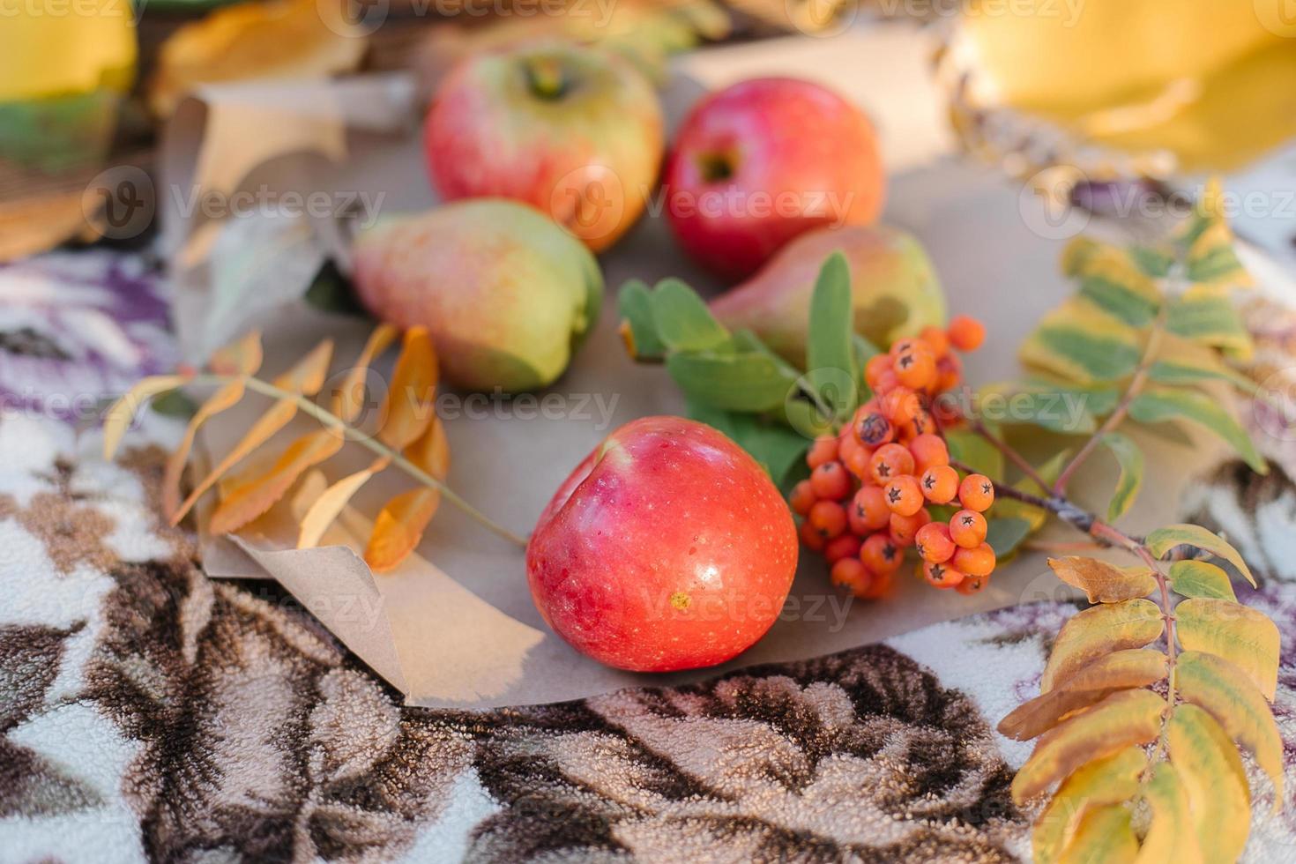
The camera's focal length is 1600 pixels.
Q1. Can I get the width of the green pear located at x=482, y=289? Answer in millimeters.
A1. 58 mm

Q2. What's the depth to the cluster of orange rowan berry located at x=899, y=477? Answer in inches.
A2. 15.7 in

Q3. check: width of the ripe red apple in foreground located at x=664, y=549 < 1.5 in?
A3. no

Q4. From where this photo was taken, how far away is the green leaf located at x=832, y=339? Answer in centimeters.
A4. 44.6 cm

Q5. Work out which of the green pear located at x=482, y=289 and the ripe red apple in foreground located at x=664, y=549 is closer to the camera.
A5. the ripe red apple in foreground

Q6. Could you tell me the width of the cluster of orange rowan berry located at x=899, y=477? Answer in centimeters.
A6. 4.9 cm

